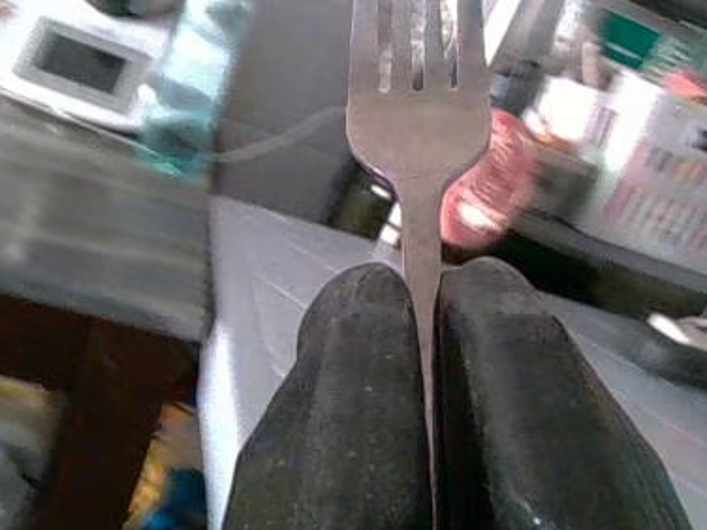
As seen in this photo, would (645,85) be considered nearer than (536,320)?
No

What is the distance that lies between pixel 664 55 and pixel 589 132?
29.9 cm

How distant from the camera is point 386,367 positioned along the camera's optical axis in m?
0.07

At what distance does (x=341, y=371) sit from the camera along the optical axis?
70 mm

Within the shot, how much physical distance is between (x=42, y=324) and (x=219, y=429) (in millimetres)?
164

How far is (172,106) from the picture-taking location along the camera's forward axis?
0.78 metres

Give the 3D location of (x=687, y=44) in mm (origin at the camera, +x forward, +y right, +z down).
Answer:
(1051, 466, -310)

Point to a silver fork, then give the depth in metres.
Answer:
[418, 113], 0.118 metres

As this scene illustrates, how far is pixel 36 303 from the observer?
481 mm

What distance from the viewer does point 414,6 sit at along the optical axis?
5.07 inches

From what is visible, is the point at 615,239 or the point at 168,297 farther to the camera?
the point at 615,239

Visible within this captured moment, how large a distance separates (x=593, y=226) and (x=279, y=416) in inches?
35.31

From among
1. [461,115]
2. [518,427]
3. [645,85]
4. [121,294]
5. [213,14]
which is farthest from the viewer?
[645,85]

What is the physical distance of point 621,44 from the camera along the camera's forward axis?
1114mm

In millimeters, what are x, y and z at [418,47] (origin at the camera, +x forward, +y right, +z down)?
(125, 11, -36)

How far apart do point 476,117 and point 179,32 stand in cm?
69.6

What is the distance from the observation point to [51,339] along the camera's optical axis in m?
0.51

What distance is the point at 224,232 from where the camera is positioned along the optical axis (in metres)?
0.70
